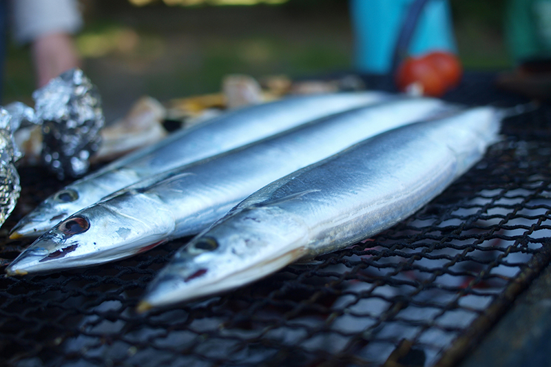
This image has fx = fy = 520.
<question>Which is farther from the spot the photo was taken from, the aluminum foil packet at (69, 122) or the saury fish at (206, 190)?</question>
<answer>The aluminum foil packet is farther.</answer>
